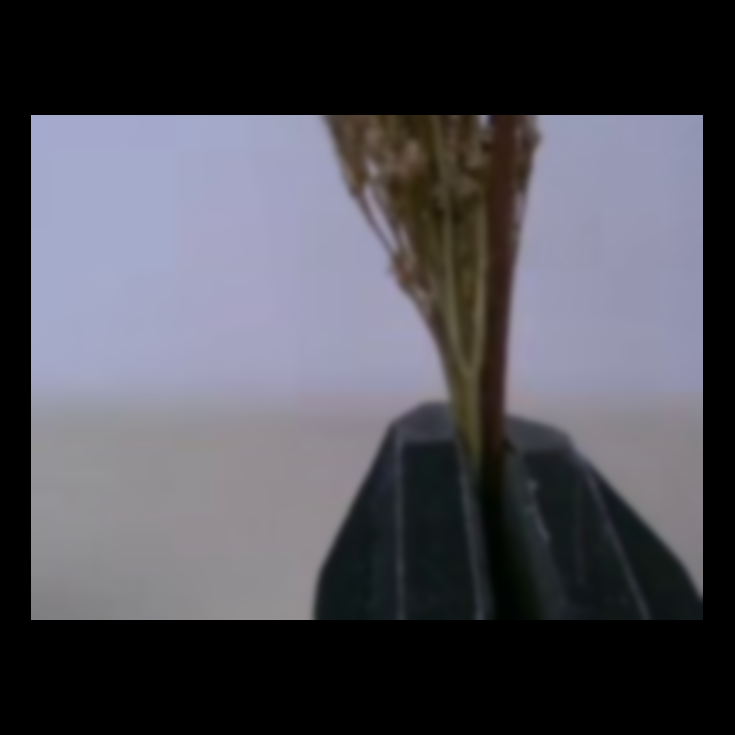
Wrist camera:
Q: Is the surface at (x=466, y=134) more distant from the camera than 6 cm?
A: Yes.
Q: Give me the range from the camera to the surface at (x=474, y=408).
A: 8.5 cm.
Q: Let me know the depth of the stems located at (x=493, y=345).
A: 8.6 cm.
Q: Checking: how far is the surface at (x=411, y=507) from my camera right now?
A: 7.2 cm.
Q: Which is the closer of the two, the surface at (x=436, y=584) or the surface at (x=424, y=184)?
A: The surface at (x=436, y=584).
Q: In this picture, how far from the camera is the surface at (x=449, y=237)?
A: 8.6 cm.
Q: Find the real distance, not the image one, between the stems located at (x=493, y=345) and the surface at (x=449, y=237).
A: 1.4 cm.
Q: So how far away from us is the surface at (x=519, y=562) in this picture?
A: 7.0 cm.
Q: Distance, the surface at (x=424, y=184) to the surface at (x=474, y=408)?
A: 2.6 cm.
